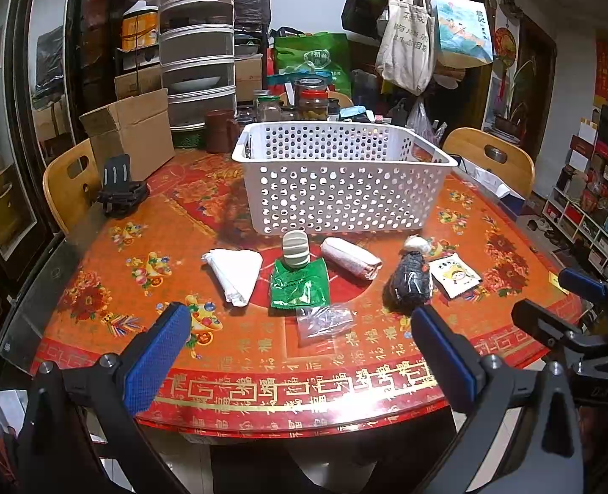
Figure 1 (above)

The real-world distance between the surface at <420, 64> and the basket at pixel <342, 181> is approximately 0.88 m.
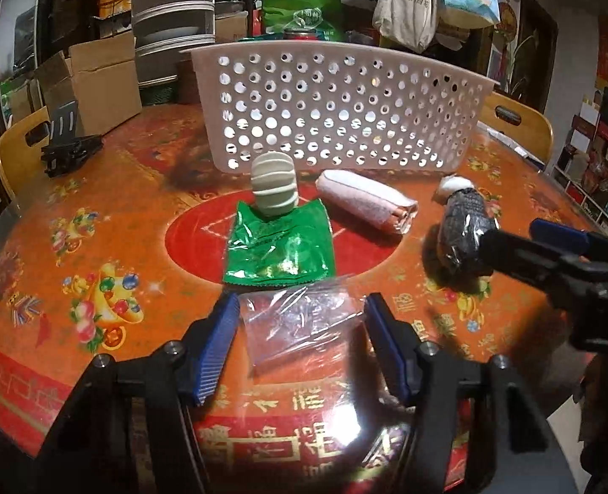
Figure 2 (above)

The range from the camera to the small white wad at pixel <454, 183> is 0.20 m.
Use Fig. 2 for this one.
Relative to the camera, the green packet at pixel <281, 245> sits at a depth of 0.15 m.
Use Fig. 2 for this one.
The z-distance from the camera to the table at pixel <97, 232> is 0.17 m.
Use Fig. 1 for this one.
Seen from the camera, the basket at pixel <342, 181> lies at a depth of 0.31 m.
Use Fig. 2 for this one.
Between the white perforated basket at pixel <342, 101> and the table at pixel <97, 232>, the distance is 0.24 m.
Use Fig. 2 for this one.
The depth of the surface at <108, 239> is 0.17 m.
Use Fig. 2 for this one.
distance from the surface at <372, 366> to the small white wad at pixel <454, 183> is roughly 0.18 m
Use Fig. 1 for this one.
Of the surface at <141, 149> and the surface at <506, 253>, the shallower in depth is the surface at <506, 253>.
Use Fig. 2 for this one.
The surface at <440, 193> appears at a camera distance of 0.22 m.
